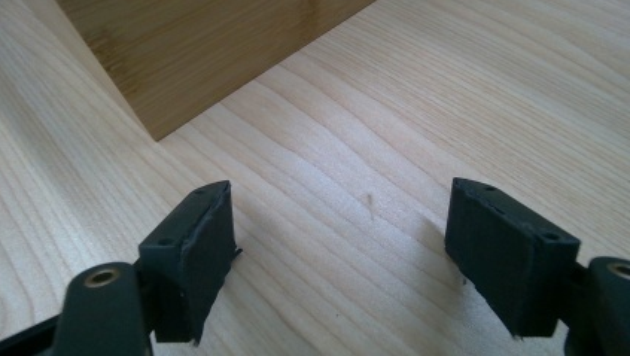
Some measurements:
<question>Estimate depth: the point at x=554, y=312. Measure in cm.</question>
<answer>About 6.3 centimeters.</answer>
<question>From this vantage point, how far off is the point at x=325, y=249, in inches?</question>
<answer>About 4.1 inches.</answer>
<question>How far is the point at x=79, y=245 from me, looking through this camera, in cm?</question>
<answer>About 10.3 centimeters.</answer>
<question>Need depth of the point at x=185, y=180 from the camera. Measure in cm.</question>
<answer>About 11.6 centimeters.</answer>
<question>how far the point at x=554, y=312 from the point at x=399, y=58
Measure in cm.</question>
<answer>About 11.8 centimeters.</answer>
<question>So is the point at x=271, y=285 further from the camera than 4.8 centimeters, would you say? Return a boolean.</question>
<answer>True</answer>
